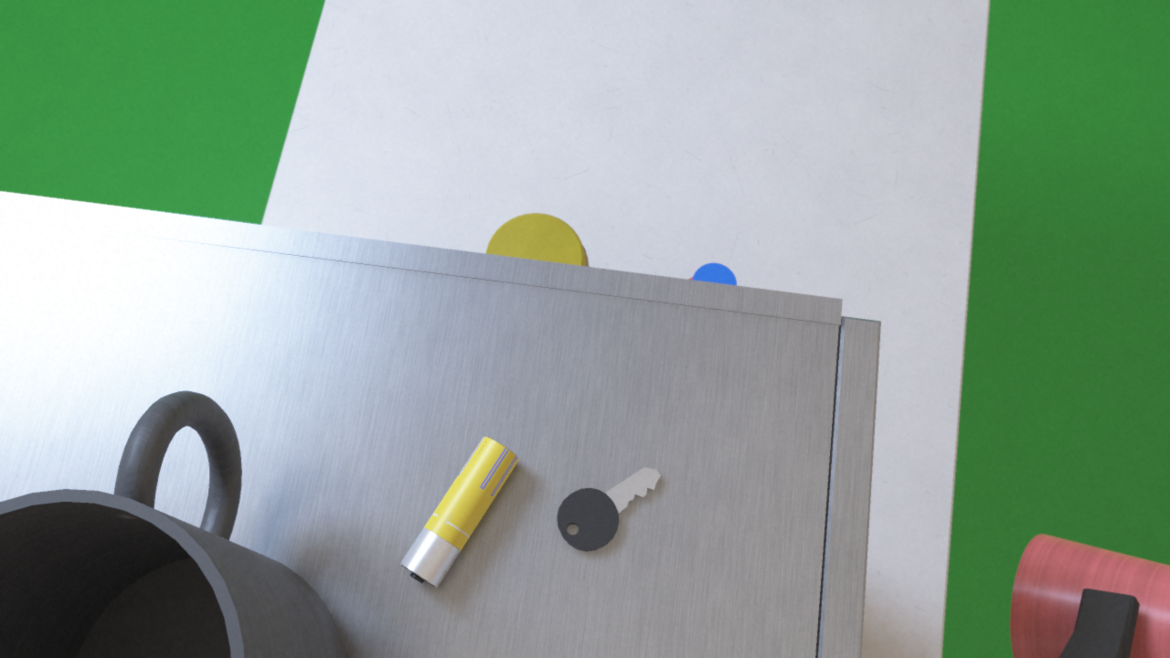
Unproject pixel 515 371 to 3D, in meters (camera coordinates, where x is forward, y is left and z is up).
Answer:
(0.393, 0.024, -0.015)

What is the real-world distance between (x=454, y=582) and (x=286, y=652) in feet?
0.28

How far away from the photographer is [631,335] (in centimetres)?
39.7

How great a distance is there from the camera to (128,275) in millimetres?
405

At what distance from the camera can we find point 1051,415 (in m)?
1.76

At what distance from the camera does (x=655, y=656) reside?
363 mm

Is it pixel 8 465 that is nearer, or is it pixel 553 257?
pixel 8 465

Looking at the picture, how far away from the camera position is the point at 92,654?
36.0 centimetres

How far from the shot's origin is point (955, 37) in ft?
3.11

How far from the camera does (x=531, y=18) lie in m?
0.95

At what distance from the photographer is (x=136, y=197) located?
187.5 cm

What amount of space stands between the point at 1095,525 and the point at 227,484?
163.8 centimetres

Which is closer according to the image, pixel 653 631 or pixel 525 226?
pixel 653 631

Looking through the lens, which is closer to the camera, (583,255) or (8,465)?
(8,465)

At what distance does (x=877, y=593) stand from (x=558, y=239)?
0.34 meters

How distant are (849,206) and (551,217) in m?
0.26

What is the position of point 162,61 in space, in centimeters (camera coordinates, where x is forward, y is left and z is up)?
(195.5, 73.8, 46.7)

